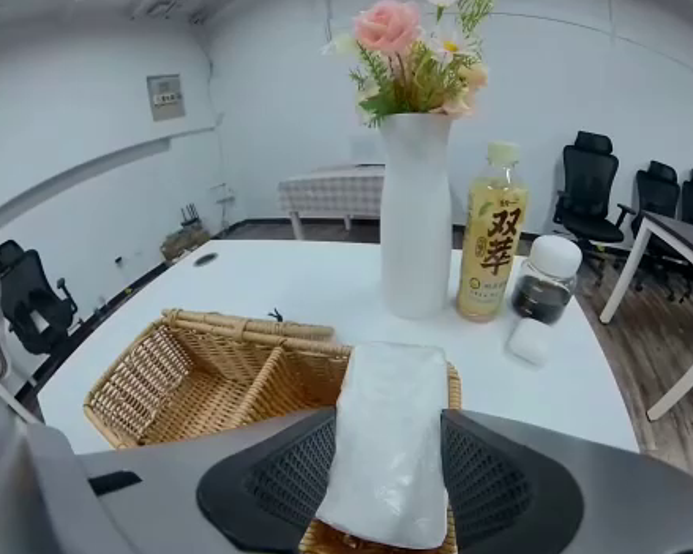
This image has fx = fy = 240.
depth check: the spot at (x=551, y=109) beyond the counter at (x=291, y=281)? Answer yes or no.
Yes
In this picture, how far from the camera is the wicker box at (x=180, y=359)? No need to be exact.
26 cm
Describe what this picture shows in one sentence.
A gripper holds a white, plastic-wrapped packet over a divided wicker basket on a white table, with a vase of flowers, a yellow drink bottle and a white-capped jar of dark contents behind it in a room with office chairs.
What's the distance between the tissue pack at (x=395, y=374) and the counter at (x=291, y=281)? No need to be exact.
34 cm
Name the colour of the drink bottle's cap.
Pale yellow-green
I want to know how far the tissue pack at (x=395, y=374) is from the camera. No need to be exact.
11 cm
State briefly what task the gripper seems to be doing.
Moving a white packet at a basket
